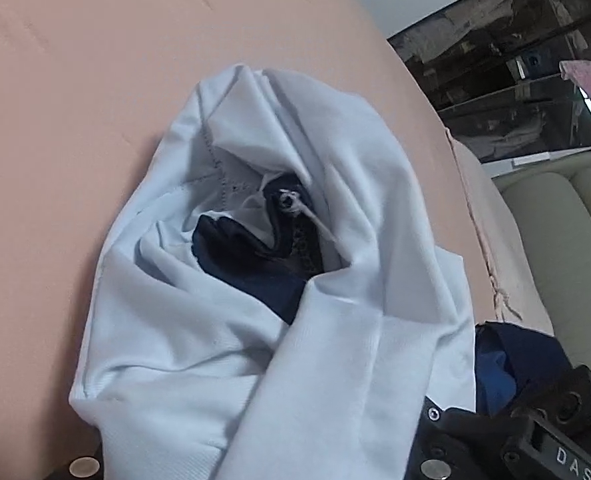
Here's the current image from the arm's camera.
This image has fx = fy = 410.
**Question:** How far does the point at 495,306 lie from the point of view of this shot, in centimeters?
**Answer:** 78.5

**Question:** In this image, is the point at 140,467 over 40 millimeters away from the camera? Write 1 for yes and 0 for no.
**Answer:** 1

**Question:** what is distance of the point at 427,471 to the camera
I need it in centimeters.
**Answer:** 7.7

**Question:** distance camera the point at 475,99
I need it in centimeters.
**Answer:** 207.3

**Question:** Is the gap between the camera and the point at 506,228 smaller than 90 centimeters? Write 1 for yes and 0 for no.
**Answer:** 0

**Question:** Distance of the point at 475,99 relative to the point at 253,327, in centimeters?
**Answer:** 237.8

